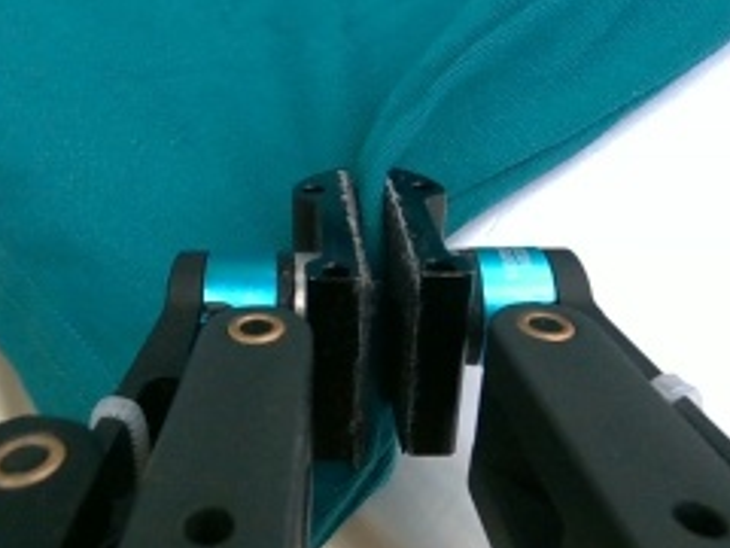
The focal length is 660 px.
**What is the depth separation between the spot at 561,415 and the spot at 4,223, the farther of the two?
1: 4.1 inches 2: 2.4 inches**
1

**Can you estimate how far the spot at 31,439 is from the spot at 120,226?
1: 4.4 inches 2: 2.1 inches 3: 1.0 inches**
1

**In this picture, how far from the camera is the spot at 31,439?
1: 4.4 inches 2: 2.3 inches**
2

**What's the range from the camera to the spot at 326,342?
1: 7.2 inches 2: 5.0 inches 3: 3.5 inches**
3

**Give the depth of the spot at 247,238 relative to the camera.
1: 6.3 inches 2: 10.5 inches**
1

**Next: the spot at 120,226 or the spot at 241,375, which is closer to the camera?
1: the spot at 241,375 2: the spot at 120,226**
1

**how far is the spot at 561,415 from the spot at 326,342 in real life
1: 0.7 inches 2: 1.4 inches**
2

